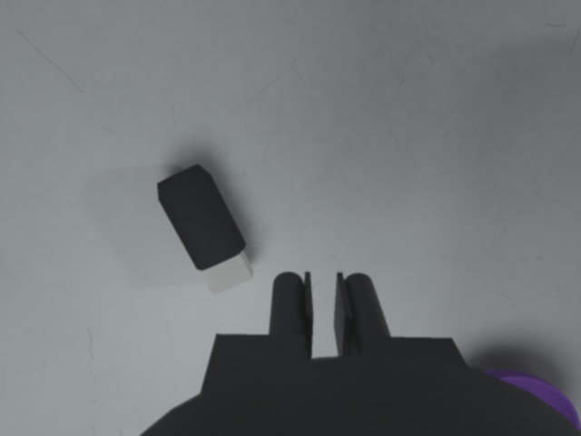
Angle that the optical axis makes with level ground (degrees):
75
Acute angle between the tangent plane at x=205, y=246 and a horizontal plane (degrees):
0
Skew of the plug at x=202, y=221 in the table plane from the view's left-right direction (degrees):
65
